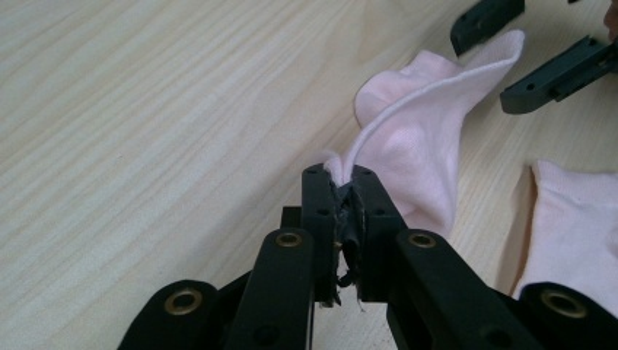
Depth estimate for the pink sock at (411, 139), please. 14.0 cm.
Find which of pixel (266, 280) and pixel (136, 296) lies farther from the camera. Pixel (136, 296).
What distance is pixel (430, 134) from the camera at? 15.0 cm.
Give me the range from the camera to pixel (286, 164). 16.0 cm.
